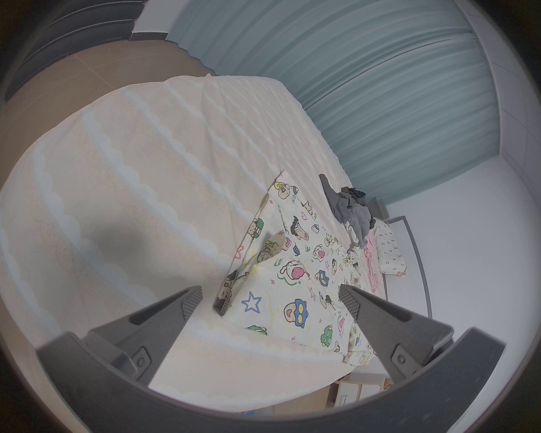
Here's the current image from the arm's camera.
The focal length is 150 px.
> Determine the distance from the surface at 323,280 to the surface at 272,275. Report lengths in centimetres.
18.7 centimetres
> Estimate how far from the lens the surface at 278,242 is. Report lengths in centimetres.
19.8 centimetres
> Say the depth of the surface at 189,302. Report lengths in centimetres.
7.4 centimetres
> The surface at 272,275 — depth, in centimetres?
18.5 centimetres
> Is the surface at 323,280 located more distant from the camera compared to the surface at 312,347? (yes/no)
yes
